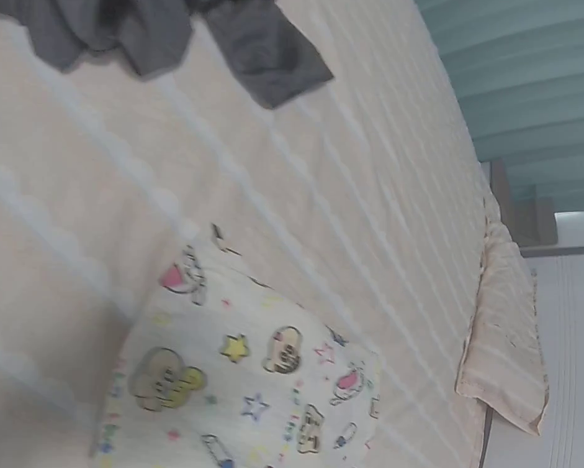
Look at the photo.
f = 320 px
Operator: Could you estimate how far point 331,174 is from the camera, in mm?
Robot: ~414 millimeters.
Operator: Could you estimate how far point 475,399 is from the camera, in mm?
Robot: ~762 millimeters.
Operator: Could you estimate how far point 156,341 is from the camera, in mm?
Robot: ~200 millimeters.
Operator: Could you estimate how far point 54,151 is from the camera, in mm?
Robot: ~201 millimeters.
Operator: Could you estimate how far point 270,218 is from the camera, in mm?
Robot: ~327 millimeters.
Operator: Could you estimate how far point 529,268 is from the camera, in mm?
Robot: ~1199 millimeters.
